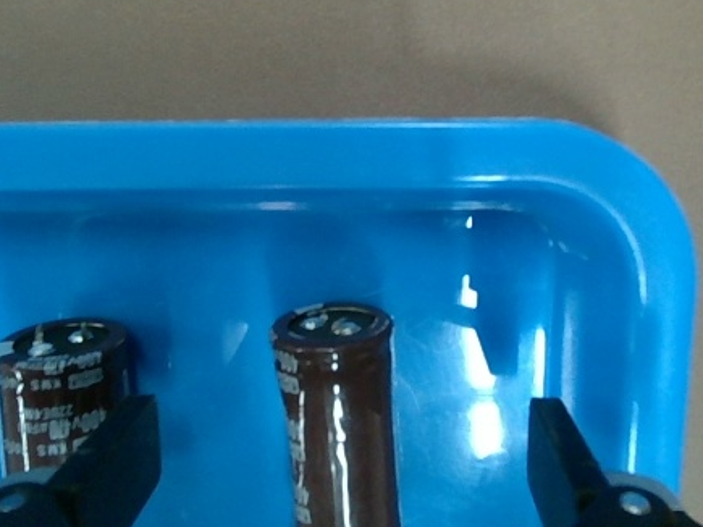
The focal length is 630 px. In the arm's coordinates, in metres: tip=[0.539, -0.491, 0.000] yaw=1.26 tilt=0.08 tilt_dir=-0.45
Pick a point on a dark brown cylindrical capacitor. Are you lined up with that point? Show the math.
Dark brown cylindrical capacitor: at (333, 353)
Spot straight below the gripper: (344, 431)
Offset right in the picture ≈ 0.000 m
Offset up in the picture ≈ 0.030 m
Picture right, in the arm's axes = (cos(yaw), sin(yaw)) = (cos(1.26), sin(1.26)) = (0.306, 0.952)
Picture up, in the arm's axes = (-sin(yaw), cos(yaw)) = (-0.952, 0.306)
Move = offset right · picture right + offset up · picture up = 0.000 · (0.306, 0.952) + 0.030 · (-0.952, 0.306) = (-0.029, 0.009) m
Goal = tip + move = (0.539, -0.491) + (-0.029, 0.009) = (0.510, -0.482) m
Distance to move = √((-0.029)² + 0.009²) = 0.030 m
Lined up (within 0.02 m)? 0.030 ≥ 0.02, so no
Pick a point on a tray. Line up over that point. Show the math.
Tray: at (524, 251)
Spot straight below the gripper: (344, 431)
Offset right in the picture ≈ 0.047 m
Offset up in the picture ≈ 0.046 m
Picture right, in the arm's axes = (cos(yaw), sin(yaw)) = (cos(1.26), sin(1.26)) = (0.306, 0.952)
Picture up, in the arm's axes = (-sin(yaw), cos(yaw)) = (-0.952, 0.306)
Move = offset right · picture right + offset up · picture up = 0.047 · (0.306, 0.952) + 0.046 · (-0.952, 0.306) = (-0.029, 0.059) m
Goal = tip + move = (0.539, -0.491) + (-0.029, 0.059) = (0.510, -0.432) m
Distance to move = √((-0.029)² + 0.059²) = 0.066 m
Lined up to begin with (within 0.02 m)? 0.066 ≥ 0.02, so no
